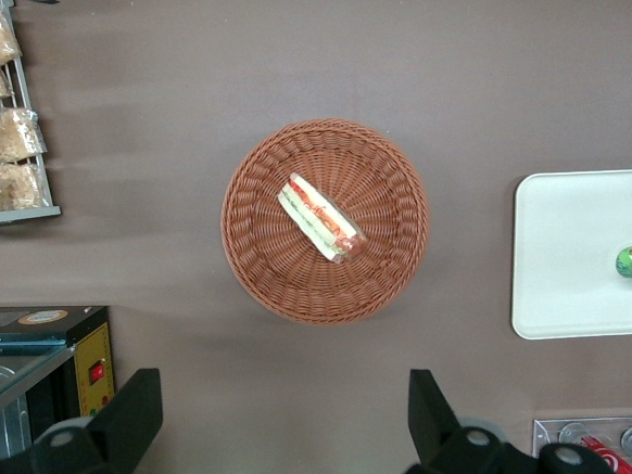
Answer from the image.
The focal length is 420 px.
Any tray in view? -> Yes
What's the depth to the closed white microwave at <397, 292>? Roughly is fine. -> Not in this picture
